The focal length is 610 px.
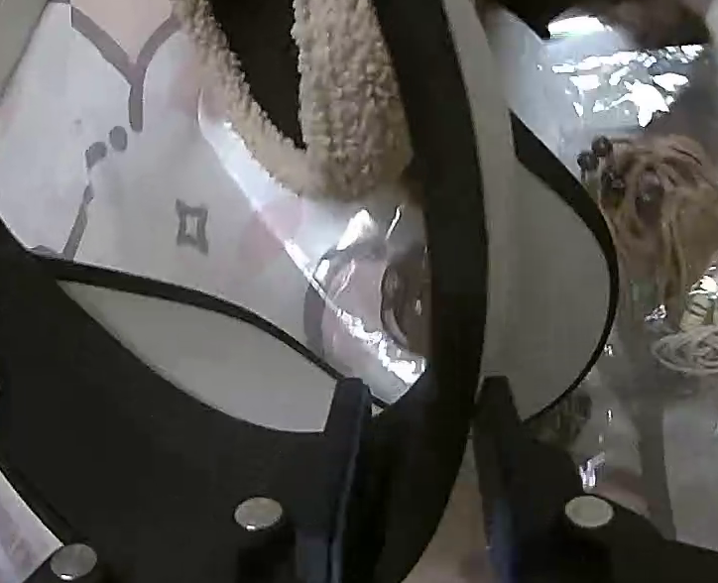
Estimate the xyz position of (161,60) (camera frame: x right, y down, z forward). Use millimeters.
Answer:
(-115, -128, 316)

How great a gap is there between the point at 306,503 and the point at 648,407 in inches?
7.59

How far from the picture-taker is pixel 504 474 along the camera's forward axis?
0.085 metres

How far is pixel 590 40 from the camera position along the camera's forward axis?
213 millimetres

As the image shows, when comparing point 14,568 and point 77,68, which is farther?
point 14,568

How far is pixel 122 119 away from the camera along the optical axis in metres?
0.330

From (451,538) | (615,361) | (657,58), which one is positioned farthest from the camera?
(451,538)

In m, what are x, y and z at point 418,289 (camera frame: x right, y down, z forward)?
(0.025, -0.001, 0.256)

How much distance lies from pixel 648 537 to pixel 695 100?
19.1 cm

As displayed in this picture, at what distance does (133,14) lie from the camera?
1.053ft

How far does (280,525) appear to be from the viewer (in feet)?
0.247

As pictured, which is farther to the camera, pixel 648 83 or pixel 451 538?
pixel 451 538

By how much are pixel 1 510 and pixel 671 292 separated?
539 millimetres

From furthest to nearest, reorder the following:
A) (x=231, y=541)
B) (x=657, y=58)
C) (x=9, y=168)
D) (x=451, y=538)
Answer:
(x=9, y=168) → (x=451, y=538) → (x=657, y=58) → (x=231, y=541)

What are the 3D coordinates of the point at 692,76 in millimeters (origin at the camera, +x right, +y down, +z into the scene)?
(127, -81, 198)

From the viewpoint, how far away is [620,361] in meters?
0.230

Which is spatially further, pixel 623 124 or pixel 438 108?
pixel 623 124

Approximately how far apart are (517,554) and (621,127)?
0.627 feet

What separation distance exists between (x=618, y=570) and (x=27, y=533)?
0.539 meters

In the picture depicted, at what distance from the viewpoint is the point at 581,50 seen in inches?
8.49

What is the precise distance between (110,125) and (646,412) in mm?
323

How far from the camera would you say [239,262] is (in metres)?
0.305

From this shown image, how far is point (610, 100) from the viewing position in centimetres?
21.4
